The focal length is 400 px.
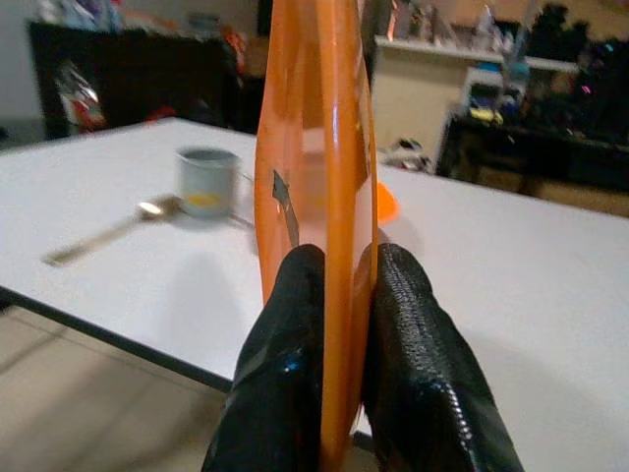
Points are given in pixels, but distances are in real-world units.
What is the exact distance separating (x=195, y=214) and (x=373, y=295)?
0.464 m

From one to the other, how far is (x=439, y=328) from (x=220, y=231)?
1.480 feet

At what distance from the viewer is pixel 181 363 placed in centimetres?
30.4

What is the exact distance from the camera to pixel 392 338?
6.4cm

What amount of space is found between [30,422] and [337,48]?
3.793 feet

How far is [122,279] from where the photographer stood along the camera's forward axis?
1.261ft

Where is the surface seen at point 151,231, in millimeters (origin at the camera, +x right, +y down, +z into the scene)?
(-192, -3, 472)

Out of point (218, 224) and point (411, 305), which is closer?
point (411, 305)

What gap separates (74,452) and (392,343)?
3.409ft

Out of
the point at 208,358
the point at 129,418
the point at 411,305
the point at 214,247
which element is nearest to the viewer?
the point at 411,305

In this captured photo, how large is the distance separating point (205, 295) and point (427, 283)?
0.332 meters

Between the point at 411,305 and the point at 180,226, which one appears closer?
the point at 411,305

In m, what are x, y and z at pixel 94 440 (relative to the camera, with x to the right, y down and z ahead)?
(-0.480, 0.450, 0.874)

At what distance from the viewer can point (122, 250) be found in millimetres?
428

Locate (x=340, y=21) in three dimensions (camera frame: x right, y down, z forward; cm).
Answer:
(0.4, -3.4, 6.3)

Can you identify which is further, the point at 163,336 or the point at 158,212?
the point at 158,212

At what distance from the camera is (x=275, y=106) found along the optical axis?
0.562 feet

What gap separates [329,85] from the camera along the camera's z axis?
0.063 m

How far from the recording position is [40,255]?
401 mm

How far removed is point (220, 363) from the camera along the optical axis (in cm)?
30.6

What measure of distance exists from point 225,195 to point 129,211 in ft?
0.415

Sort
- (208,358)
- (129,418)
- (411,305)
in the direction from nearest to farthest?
1. (411,305)
2. (208,358)
3. (129,418)

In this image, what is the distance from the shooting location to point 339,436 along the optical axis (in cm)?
6.2
